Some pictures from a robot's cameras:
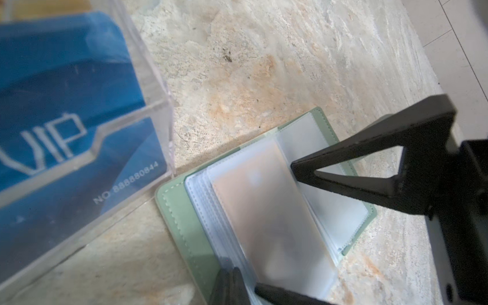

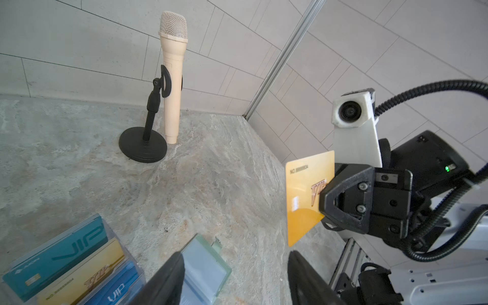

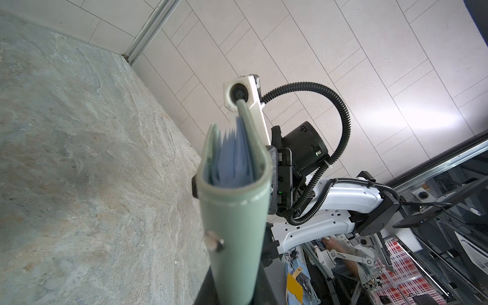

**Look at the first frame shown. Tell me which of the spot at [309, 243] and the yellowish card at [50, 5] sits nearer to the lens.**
the yellowish card at [50, 5]

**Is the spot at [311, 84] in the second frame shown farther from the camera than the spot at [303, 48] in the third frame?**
yes

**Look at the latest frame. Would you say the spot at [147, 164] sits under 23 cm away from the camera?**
no

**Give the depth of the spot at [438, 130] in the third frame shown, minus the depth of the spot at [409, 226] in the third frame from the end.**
36.2 cm

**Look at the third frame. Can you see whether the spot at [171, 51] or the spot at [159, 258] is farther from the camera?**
the spot at [171, 51]

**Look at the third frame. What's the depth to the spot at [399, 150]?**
62.8 cm

